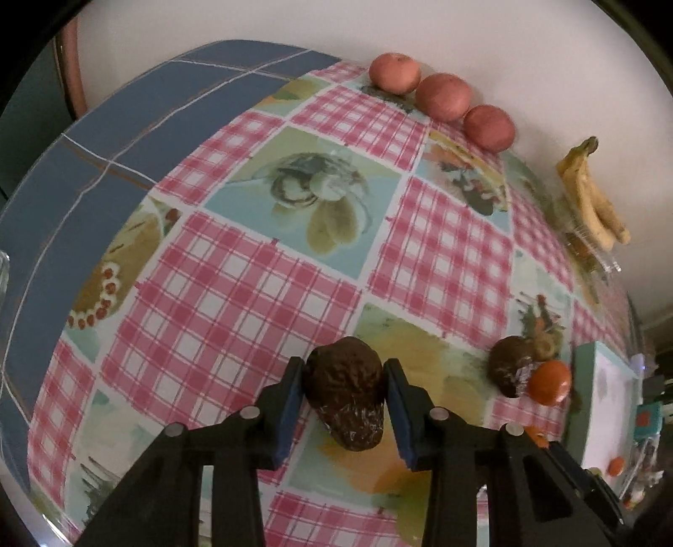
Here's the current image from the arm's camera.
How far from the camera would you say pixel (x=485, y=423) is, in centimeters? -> 14.7
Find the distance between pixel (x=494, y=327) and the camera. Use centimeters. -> 17.7
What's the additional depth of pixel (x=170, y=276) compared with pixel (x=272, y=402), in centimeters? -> 4.6
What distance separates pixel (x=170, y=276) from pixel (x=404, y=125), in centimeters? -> 27.3
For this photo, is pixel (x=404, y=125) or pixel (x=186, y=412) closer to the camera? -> pixel (x=186, y=412)
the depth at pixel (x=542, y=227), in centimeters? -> 25.1
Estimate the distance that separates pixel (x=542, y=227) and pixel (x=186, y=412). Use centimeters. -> 40.0
